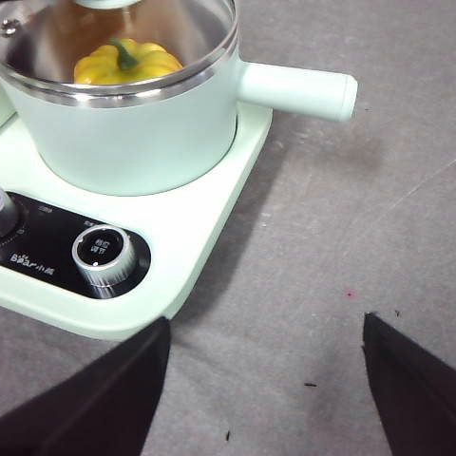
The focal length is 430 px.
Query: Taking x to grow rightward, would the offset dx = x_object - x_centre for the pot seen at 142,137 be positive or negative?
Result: negative
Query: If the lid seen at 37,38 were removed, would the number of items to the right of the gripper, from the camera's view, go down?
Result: no
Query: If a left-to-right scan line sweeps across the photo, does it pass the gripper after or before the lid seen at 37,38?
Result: after
